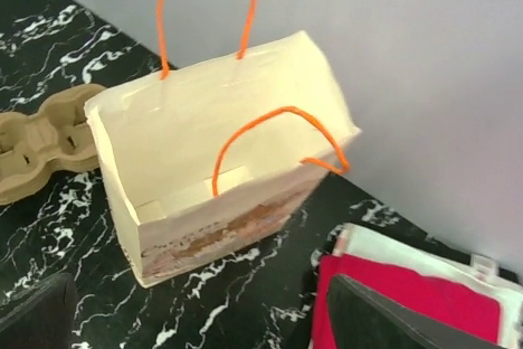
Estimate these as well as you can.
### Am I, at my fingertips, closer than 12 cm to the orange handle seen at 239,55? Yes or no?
No.

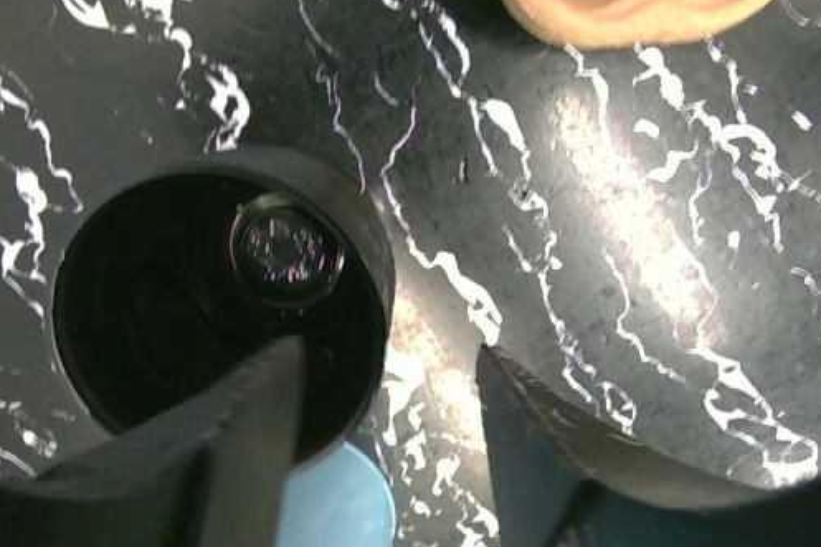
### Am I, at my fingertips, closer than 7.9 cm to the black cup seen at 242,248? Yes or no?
No.

